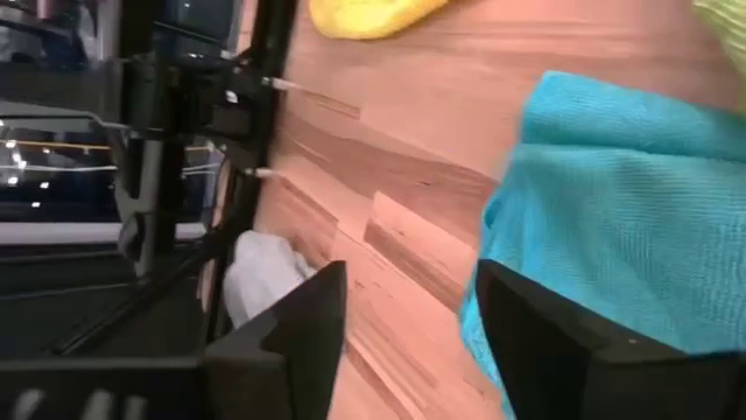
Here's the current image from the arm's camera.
To bring the jaws onto the yellow towel near (356,19) vertically in the wrist view, the gripper should travel 94 millimetres up.
For the fingertips to be even with the yellow towel near (356,19), the arm must advance 236 millimetres.
The distance from the fingertips to the teal towel near (614,221) is 97 millimetres.
Relative to the end effector, the yellow towel near (356,19) falls on the left.
